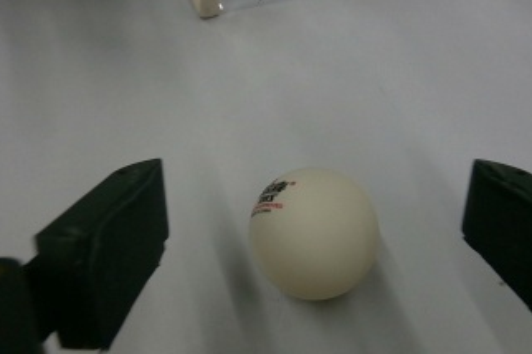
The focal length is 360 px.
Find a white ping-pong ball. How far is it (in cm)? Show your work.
Position in the image: (313, 232)
Edge pixels: (314, 169), (314, 300)
Apparent size = 300 - 169 = 131 px
True size ≈ 3.7 cm
Distance = focal length × true size / apparent size = 360 × 3.7 / 131 = 10.2 cm
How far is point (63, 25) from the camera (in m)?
0.179
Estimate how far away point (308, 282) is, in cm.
9.9
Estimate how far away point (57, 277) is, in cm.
5.8
